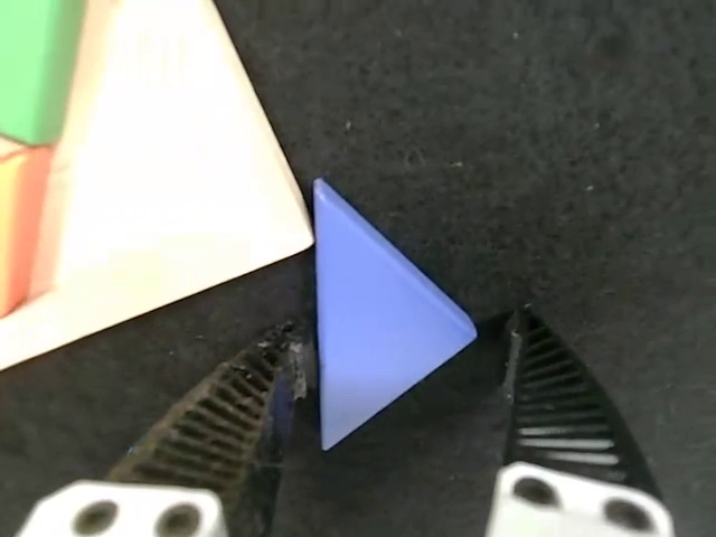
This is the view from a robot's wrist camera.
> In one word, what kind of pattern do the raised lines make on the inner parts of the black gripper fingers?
Ridges
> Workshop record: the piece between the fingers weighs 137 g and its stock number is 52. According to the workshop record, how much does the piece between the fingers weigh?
It weighs 137 g.
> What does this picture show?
A blue triangular piece lies on a dark speckled surface between two gripper fingers, next to a pale board holding colourful pieces.
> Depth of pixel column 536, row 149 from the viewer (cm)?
Somewhere near 10.7 centimetres.
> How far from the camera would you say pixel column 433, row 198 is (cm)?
The camera is 11.0 centimetres from pixel column 433, row 198.
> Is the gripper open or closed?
The gripper is open.
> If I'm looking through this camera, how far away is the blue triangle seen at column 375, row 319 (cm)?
It's about 11.2 centimetres away.
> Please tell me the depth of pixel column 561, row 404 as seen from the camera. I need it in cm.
9.2 centimetres from the camera.
